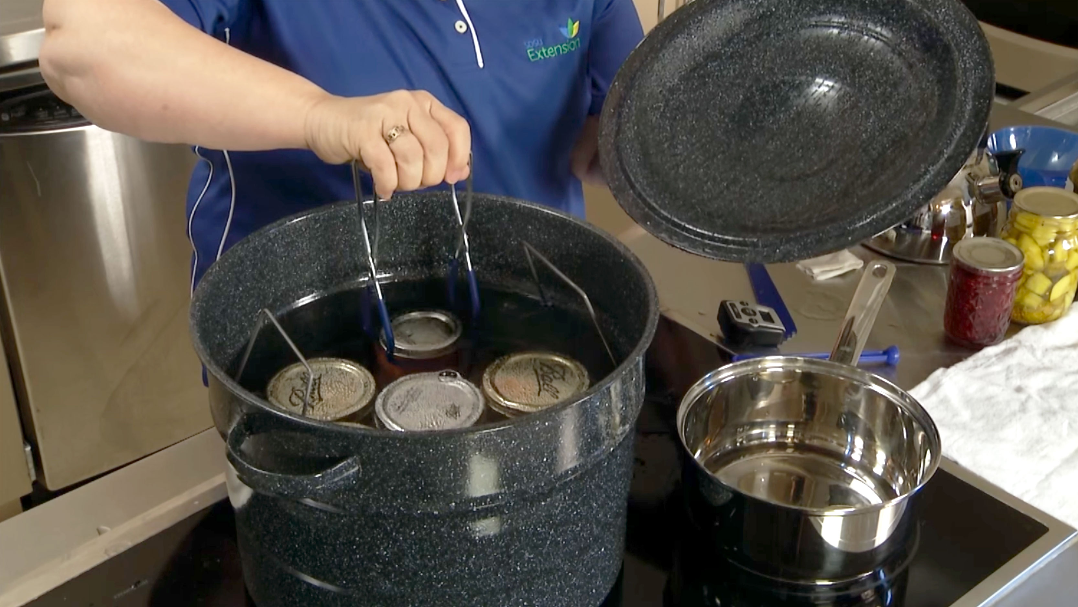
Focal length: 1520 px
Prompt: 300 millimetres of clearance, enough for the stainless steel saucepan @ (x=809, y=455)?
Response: yes

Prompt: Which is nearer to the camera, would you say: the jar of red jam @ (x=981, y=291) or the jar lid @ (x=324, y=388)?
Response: the jar lid

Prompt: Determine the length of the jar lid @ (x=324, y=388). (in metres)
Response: 0.075 metres

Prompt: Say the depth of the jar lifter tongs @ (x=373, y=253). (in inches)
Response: 45.1 inches

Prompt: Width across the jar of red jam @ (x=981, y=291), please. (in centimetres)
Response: 6.1 centimetres

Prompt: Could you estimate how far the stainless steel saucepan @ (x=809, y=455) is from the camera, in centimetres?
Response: 126.1 centimetres

